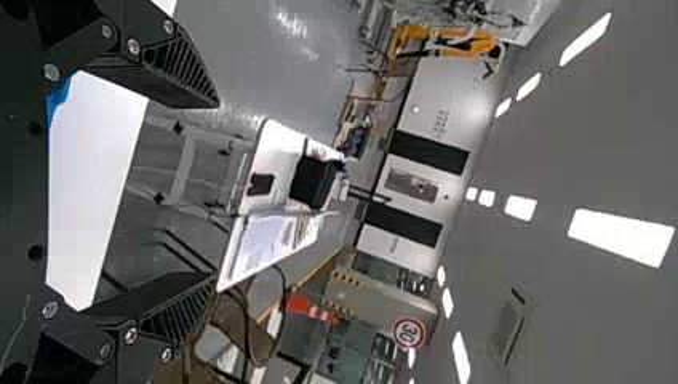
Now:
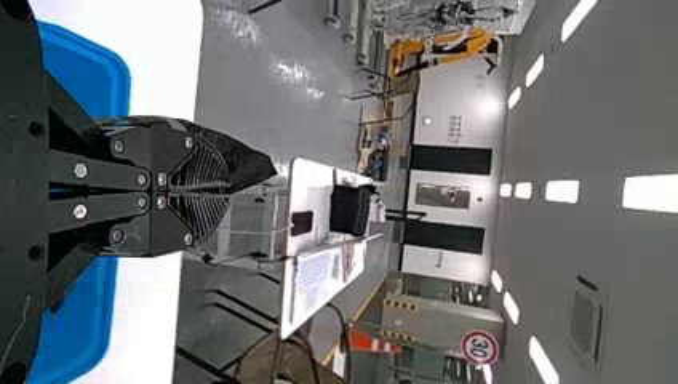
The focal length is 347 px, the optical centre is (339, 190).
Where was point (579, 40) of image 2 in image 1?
[576, 69]
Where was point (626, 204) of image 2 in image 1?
[570, 232]
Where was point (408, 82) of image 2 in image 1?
[406, 66]
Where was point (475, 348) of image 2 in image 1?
[405, 332]
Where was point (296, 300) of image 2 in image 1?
[239, 257]
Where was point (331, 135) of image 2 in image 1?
[316, 101]
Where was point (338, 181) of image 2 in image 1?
[307, 151]
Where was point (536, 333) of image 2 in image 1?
[462, 330]
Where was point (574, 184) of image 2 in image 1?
[532, 204]
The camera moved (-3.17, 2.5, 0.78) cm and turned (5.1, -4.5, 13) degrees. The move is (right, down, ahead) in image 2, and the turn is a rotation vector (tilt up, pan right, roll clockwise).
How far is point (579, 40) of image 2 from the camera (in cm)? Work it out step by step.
Same point in image 1: (576, 69)
Lens distortion: small
Without the rotation = (576, 69) rotated by (-5.1, 4.5, -13) degrees = (578, 43)
Shift in y = 43 − 40 = 3 px, too small to triangulate
Depth by eye ≈ 436.8 cm
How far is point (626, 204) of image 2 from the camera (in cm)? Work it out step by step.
Same point in image 1: (570, 232)
Lens distortion: small
Without the rotation = (570, 232) rotated by (-5.1, 4.5, -13) degrees = (621, 207)
Shift in x = 621 − 626 = -5 px, too small to triangulate
Depth by eye ≈ 293.6 cm
